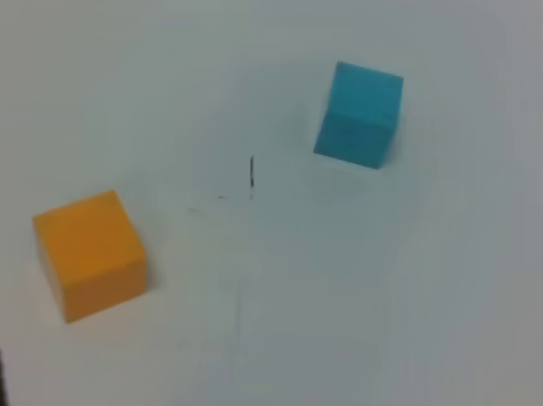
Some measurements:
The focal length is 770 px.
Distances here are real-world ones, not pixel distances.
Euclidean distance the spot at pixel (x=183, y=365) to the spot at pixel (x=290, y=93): 0.199 meters
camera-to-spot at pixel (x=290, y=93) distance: 0.493 meters
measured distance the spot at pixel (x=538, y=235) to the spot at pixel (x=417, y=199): 0.070 meters
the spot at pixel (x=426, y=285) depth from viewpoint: 0.419 meters
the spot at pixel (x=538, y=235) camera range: 0.451 meters
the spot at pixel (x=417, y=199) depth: 0.455 meters
